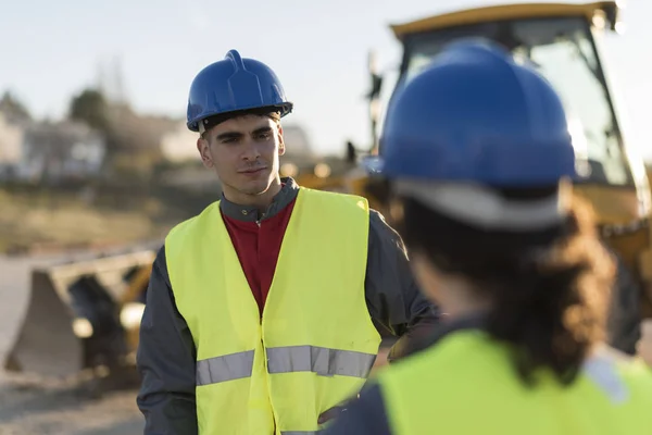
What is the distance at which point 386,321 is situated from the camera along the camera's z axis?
2.45 meters

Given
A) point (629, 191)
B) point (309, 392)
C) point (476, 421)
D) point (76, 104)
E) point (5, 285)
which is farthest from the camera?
point (76, 104)

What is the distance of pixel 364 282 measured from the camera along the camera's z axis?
2.41 metres

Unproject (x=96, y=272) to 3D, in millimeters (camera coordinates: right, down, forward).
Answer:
(-1945, 464, 7254)

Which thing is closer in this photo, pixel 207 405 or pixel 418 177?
pixel 418 177

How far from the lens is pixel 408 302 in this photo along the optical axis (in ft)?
7.95

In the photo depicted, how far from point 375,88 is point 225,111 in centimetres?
409

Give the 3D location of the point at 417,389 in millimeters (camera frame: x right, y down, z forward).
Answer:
(112, 210, 1046)

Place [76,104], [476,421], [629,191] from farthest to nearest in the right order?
1. [76,104]
2. [629,191]
3. [476,421]

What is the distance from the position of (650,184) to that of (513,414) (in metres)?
5.44

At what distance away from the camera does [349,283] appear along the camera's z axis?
7.83 feet

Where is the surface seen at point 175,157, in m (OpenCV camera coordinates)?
(-9.12, -3.66, 51.97)

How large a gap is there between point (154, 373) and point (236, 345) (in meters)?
0.24

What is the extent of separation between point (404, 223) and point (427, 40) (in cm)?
558

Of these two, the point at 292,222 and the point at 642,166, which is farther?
the point at 642,166

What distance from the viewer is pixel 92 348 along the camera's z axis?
6879mm

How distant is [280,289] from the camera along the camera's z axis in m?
2.37

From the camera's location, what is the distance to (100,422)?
648 centimetres

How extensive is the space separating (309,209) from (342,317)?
0.35 meters

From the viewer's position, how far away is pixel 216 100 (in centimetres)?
265

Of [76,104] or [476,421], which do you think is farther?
[76,104]

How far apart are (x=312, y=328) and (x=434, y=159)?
1249 millimetres

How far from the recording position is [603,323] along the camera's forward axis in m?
1.14
